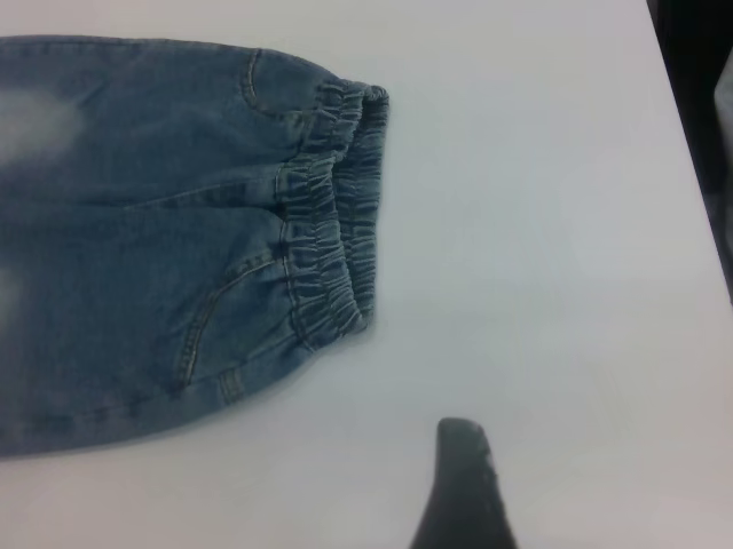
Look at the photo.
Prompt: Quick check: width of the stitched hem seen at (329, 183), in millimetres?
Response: 65 mm

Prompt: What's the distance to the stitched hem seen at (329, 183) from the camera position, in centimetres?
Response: 50.3 cm

